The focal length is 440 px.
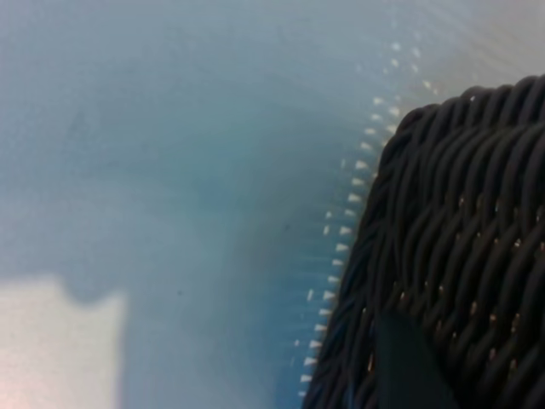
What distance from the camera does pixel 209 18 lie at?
127 millimetres

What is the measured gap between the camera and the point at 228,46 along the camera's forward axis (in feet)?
0.427

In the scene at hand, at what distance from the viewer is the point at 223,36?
0.424 feet
